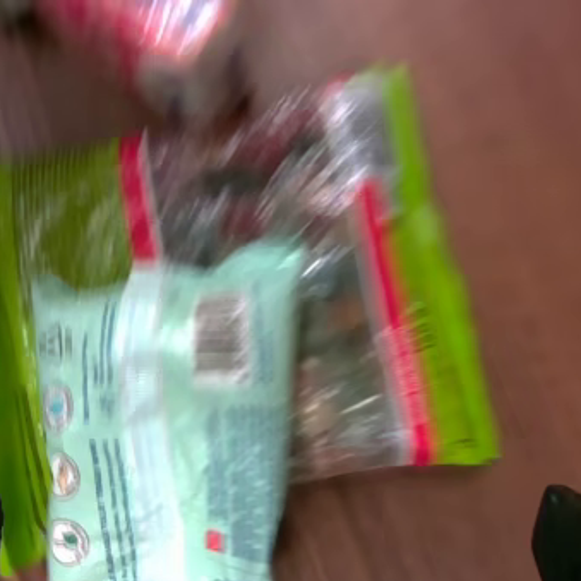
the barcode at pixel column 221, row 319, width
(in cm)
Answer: 1.4 cm
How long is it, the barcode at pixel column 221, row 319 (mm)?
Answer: 24 mm
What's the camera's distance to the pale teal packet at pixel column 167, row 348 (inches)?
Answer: 5.9 in
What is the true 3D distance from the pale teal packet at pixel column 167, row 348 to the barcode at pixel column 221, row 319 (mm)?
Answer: 17 mm
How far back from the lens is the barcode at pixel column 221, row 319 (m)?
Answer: 0.152 m
